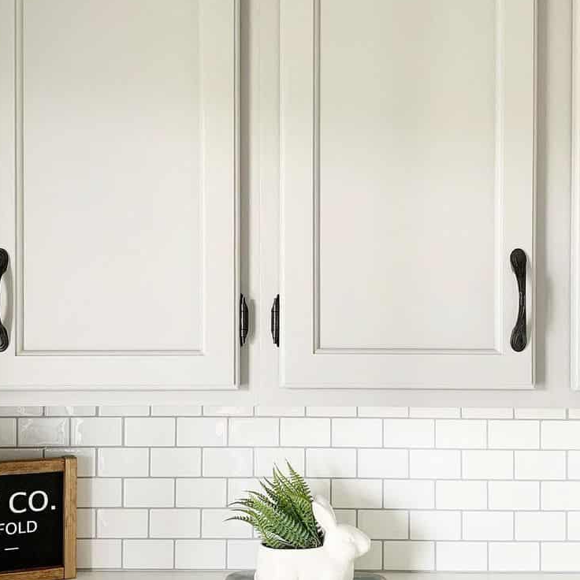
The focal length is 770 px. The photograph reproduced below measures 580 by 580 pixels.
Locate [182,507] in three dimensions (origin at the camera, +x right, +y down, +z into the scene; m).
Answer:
(-0.22, 0.44, 1.55)

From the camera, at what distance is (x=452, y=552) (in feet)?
5.03

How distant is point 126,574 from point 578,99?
3.96 ft

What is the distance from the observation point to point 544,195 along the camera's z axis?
1.28 meters

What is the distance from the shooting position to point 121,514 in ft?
5.07

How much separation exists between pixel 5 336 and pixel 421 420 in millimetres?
809

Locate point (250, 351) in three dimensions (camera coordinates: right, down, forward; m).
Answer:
(-0.06, 0.10, 1.28)

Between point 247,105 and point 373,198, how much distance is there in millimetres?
261

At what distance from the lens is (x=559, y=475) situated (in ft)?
5.07

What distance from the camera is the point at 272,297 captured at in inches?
50.2

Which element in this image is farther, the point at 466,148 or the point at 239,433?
the point at 239,433

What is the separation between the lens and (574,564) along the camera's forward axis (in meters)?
1.53

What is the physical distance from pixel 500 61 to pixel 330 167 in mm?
321

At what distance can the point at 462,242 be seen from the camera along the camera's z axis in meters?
1.26

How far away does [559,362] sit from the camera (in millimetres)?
1273

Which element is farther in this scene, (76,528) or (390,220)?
(76,528)

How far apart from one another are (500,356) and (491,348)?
0.06 ft

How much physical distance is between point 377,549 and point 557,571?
14.5 inches

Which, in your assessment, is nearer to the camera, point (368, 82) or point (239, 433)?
point (368, 82)

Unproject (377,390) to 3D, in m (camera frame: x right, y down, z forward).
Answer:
(0.14, 0.16, 1.25)

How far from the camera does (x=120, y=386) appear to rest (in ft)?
4.10
